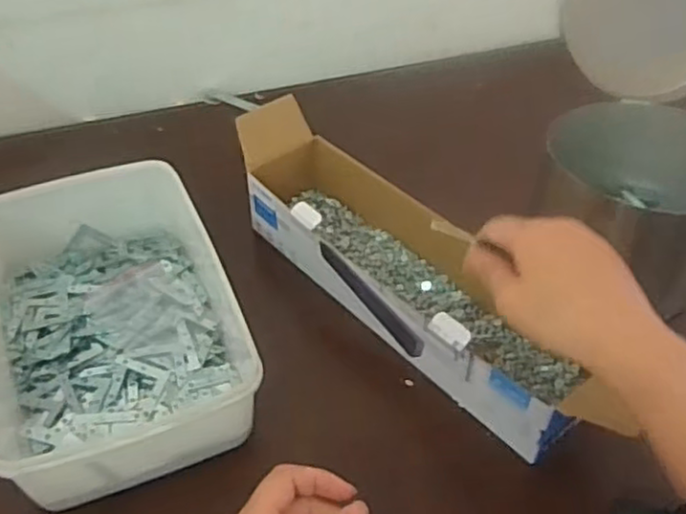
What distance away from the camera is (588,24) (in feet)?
1.947

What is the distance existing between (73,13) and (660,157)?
628mm

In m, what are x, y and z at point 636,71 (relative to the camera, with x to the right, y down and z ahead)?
(0.255, -0.162, 0.608)

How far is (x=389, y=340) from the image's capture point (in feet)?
1.812

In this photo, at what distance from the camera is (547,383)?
51.1 cm

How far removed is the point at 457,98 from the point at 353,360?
18.12 inches

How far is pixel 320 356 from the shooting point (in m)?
0.556

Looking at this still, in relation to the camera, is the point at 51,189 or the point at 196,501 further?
the point at 51,189

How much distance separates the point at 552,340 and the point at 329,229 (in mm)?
284

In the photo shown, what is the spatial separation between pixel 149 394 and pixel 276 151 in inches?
9.93

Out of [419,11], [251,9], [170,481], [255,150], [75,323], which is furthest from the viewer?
[419,11]

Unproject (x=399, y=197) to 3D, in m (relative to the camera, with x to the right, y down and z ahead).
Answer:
(0.051, -0.054, 0.625)

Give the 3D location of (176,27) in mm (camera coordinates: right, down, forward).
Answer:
(-197, -271, 805)

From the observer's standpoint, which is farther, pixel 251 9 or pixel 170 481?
pixel 251 9

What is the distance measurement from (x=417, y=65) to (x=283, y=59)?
0.173 m

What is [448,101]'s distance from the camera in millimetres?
892

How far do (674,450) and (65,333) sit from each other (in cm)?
42.7

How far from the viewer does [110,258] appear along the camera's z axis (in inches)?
24.03

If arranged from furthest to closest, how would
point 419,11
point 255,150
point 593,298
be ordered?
point 419,11
point 255,150
point 593,298

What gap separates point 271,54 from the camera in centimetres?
85.0

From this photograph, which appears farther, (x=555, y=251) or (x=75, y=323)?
(x=75, y=323)

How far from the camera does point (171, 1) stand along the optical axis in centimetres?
78.4

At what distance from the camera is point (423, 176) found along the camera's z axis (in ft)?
3.097
